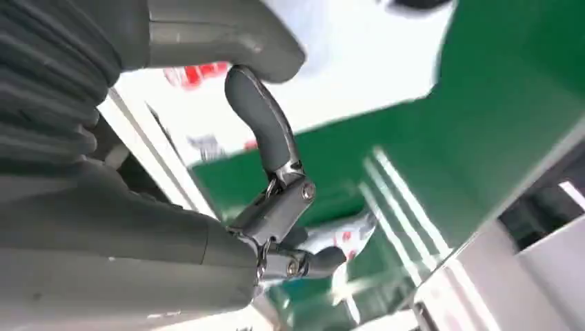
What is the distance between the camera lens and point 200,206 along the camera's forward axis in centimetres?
48.7

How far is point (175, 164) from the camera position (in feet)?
1.28

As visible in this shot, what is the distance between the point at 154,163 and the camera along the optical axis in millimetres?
370
